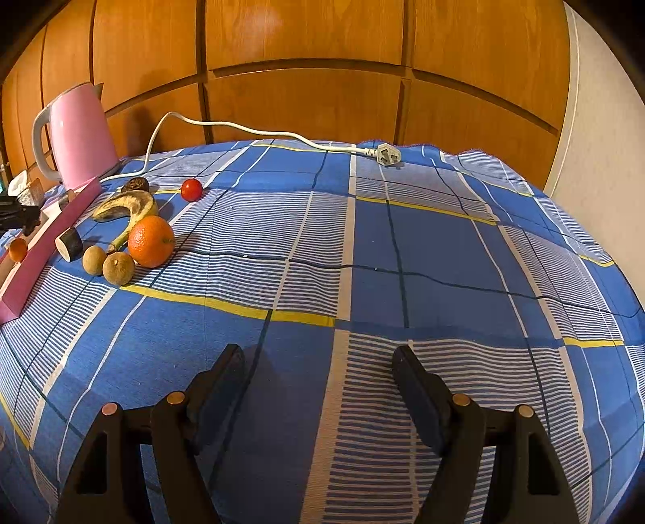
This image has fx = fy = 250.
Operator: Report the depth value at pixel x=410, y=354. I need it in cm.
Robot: About 9.9cm.
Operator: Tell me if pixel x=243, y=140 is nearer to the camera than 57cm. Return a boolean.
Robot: True
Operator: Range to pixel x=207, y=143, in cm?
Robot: About 43.8cm.
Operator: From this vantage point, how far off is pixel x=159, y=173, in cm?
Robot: About 31.0cm.
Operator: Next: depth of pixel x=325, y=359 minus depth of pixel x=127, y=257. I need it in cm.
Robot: About -2.7cm.
